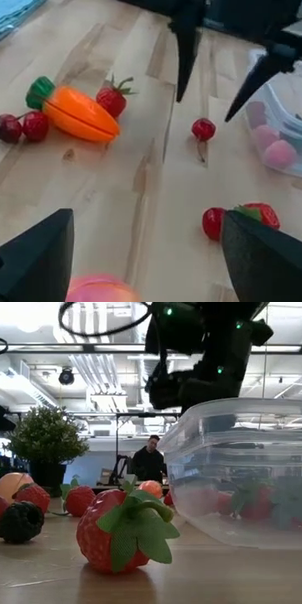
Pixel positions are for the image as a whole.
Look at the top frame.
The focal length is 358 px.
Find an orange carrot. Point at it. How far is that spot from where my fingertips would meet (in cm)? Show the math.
Where the fingertips would meet: pixel (149, 224), depth: about 11.0 cm
Orange carrot: pixel (78, 115), depth: about 33.6 cm
Forward = object depth - fingertip depth = 33.6 - 11.0 = 22.6 cm
Right of the fingertips: about -4.6 cm
Down from the fingertips: about -6.3 cm
Total distance = sqrt(forward^2 + right^2 + down^2) = sqrt(22.6^2 + (-4.6)^2 + (-6.3)^2) = 23.9 cm
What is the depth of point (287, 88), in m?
0.550
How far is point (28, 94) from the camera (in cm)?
34.8
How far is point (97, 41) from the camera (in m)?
0.544
